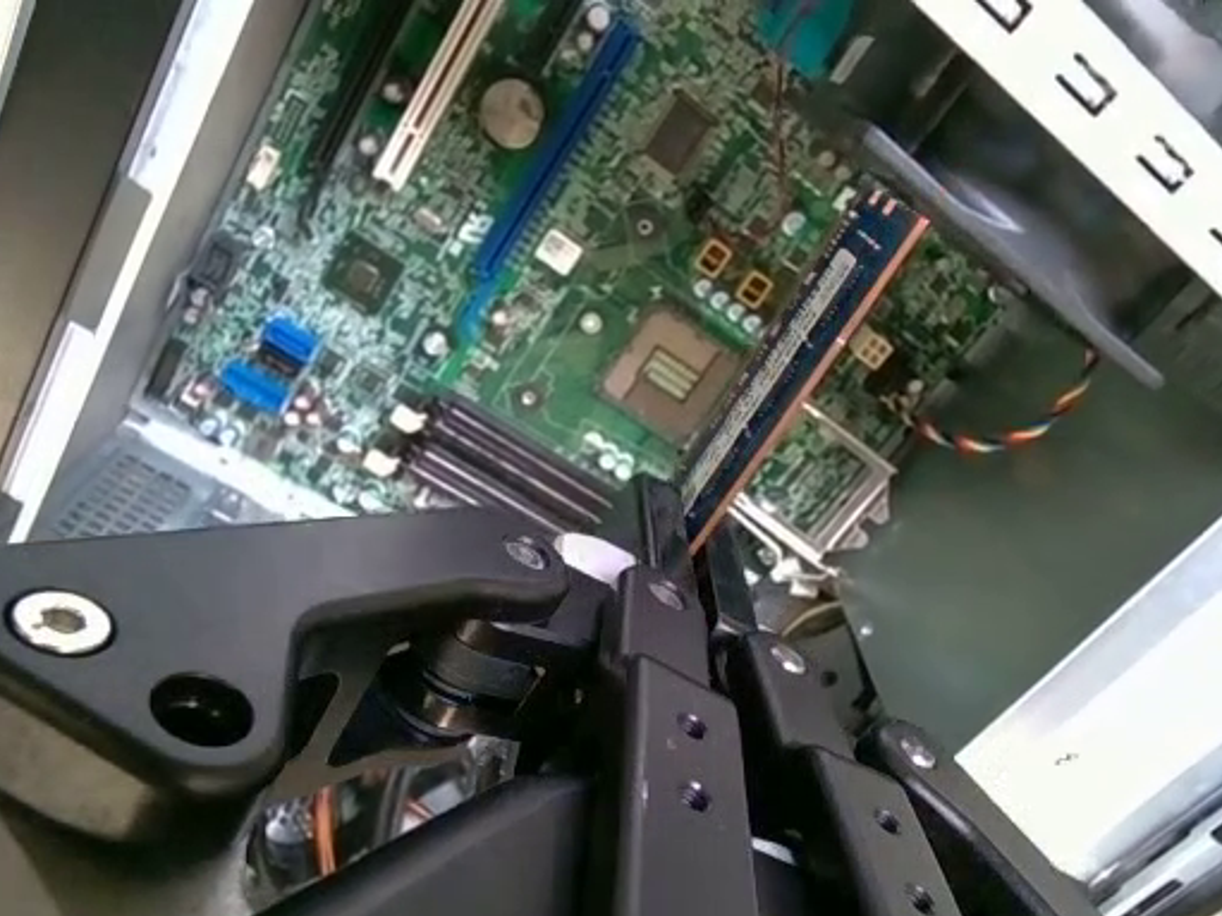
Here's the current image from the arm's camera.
The green motherboard or the ram, which one's closer? Answer: the ram
Please, the length of the ram? No need to be exact. Answer: roughly 5 centimeters
